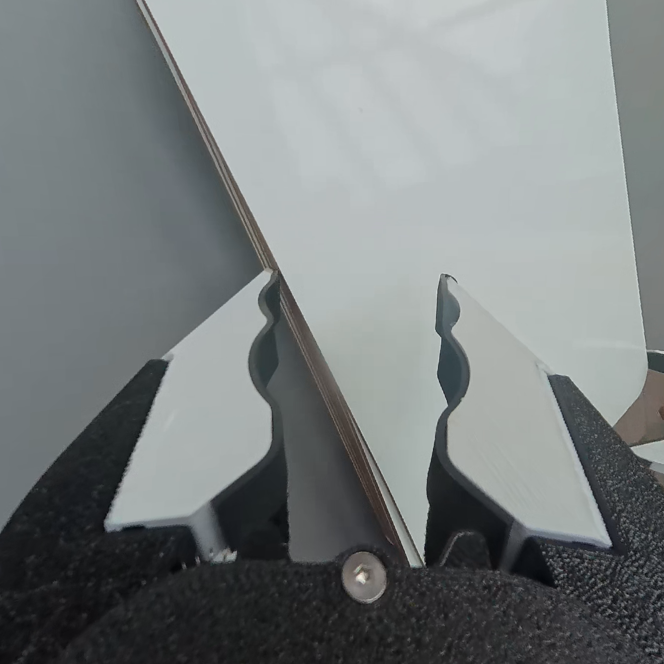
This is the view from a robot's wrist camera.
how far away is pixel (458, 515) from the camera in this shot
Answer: Approximately 71 mm.
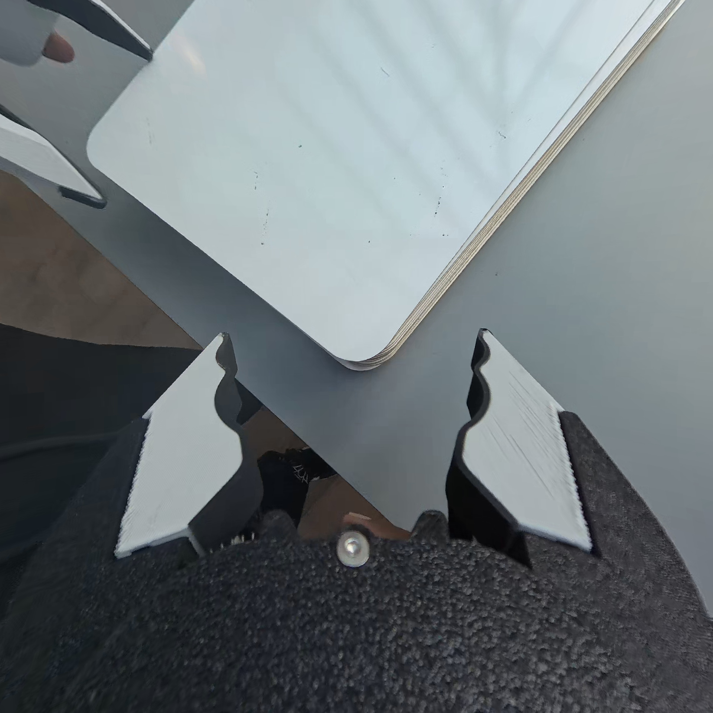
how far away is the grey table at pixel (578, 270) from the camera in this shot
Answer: Approximately 182 mm.
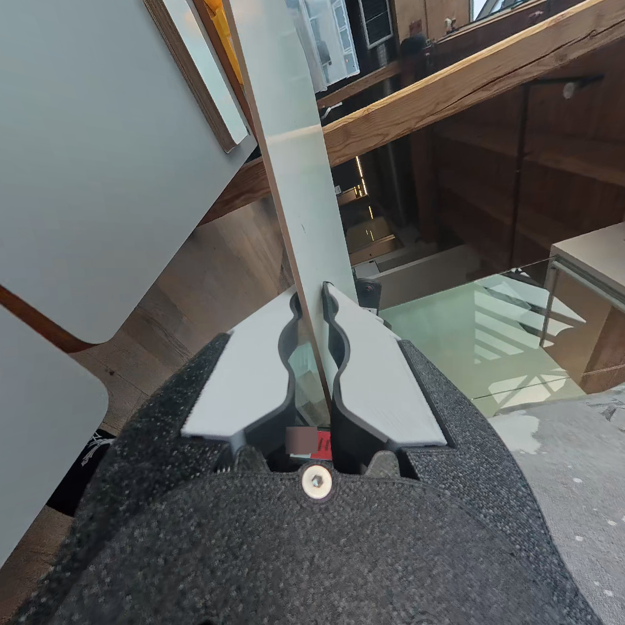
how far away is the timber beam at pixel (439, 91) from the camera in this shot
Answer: Approximately 1276 mm.
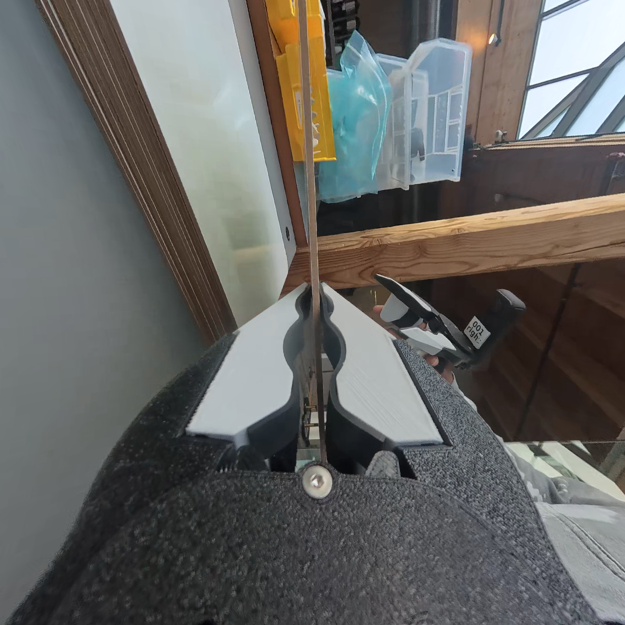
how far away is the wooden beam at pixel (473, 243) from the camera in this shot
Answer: Approximately 936 mm.
